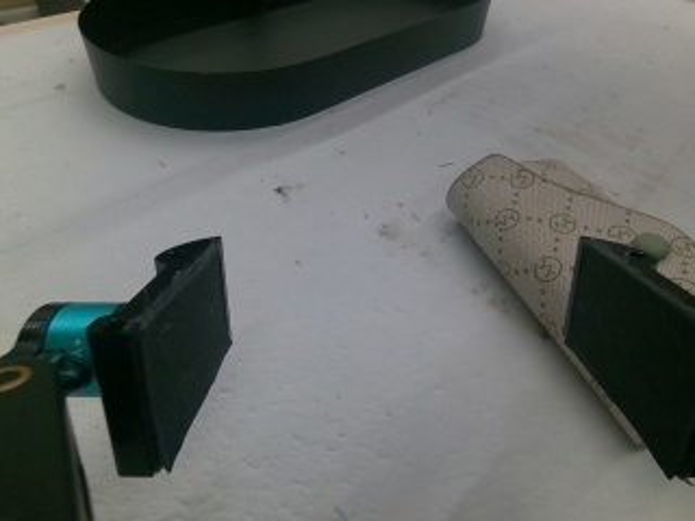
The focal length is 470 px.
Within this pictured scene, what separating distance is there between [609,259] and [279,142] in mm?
177

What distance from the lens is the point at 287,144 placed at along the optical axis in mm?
233

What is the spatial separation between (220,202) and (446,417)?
125 mm

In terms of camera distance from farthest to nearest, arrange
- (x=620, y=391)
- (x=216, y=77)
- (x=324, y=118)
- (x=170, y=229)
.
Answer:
(x=324, y=118)
(x=216, y=77)
(x=170, y=229)
(x=620, y=391)

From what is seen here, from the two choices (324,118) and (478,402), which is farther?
(324,118)

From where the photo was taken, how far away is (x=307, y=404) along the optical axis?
0.136 metres

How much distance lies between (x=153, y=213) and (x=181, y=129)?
0.214 feet

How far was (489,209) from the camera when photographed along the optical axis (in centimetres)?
17.0

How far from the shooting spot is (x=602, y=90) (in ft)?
0.980

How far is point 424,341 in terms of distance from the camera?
154 mm

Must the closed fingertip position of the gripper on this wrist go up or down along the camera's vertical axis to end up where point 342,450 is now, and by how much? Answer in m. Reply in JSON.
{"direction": "down", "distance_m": 0.044}

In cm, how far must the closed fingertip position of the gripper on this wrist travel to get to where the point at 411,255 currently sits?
7.1

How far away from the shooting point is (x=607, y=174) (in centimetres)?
22.9

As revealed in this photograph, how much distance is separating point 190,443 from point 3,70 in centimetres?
26.6

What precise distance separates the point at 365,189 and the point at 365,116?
6.7 cm

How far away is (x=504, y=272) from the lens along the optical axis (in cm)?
16.5

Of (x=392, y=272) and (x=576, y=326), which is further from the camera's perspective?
(x=392, y=272)

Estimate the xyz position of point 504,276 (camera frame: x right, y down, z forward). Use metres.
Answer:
(0.056, 0.006, 0.167)

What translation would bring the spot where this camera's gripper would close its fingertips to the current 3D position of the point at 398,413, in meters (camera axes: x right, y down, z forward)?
(0.003, 0.037, 0.023)

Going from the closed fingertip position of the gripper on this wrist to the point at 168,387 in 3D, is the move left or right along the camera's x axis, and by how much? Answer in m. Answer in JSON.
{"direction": "left", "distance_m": 0.040}

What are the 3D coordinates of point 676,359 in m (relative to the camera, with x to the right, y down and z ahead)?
(0.051, 0.015, 0.071)

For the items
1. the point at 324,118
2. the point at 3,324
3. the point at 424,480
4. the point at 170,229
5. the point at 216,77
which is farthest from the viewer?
the point at 324,118

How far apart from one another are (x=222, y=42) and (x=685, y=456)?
32.7 cm

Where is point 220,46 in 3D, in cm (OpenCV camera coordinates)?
(-8.3, -14.0, 30.8)

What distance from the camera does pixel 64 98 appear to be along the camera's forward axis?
25.3 centimetres

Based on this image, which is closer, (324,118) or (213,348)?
(213,348)

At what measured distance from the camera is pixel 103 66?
232 millimetres
